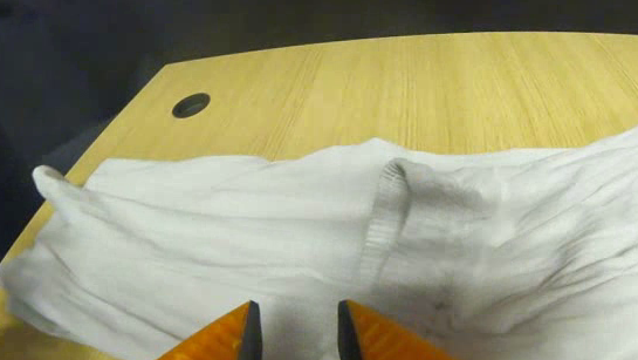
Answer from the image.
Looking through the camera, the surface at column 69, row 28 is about 41.2 cm away.
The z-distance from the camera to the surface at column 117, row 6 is 41.2 cm.
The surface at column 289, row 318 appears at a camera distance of 21.8 cm.
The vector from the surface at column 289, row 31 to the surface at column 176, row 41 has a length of 16.9 cm.
